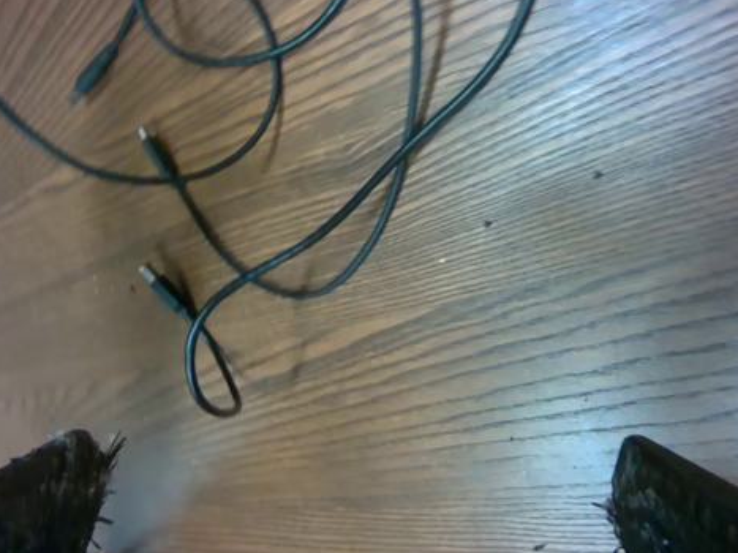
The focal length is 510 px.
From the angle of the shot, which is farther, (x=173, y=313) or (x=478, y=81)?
(x=173, y=313)

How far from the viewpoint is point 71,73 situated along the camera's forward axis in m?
0.344

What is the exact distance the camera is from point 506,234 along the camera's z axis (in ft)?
0.760

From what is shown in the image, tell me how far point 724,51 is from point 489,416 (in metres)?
0.184

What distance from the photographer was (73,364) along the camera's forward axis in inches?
17.73

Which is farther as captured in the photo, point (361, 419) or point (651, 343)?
point (361, 419)

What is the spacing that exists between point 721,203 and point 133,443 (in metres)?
0.450

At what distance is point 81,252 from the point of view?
1.298 ft

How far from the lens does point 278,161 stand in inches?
11.04

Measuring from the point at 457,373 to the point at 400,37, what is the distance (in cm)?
16.5

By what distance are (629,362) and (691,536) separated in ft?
0.532

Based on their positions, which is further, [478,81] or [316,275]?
[316,275]

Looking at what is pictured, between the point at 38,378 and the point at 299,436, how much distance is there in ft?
1.036

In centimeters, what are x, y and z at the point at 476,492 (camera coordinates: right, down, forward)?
(5.9, 11.8, 28.0)

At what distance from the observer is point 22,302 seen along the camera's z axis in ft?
1.519

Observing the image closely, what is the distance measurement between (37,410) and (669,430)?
0.553 m

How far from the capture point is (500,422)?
0.261 meters

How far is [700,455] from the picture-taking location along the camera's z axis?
219 mm

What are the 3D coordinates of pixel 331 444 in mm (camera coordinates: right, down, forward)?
(-24, 106, 324)

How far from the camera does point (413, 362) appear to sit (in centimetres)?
27.6

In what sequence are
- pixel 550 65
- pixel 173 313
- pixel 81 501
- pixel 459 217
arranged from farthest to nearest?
1. pixel 173 313
2. pixel 459 217
3. pixel 550 65
4. pixel 81 501

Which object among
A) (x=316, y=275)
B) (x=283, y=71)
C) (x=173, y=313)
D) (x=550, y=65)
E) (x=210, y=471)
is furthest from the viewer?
(x=210, y=471)

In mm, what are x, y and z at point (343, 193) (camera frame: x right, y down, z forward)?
(-13, -43, 267)
